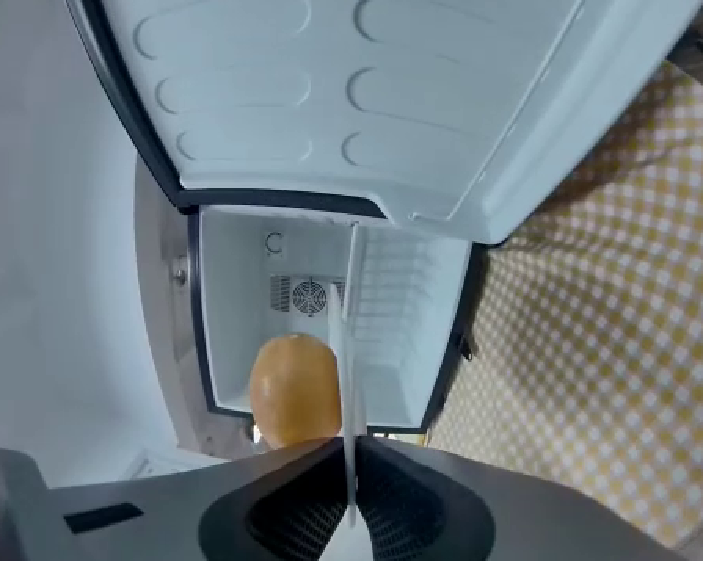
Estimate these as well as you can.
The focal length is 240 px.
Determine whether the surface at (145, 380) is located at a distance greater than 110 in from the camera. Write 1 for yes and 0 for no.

0

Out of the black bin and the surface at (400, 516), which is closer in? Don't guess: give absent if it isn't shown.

absent

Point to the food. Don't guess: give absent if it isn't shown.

(294, 389)

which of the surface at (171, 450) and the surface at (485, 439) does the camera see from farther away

The surface at (171, 450)

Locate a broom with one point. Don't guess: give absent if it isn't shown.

absent

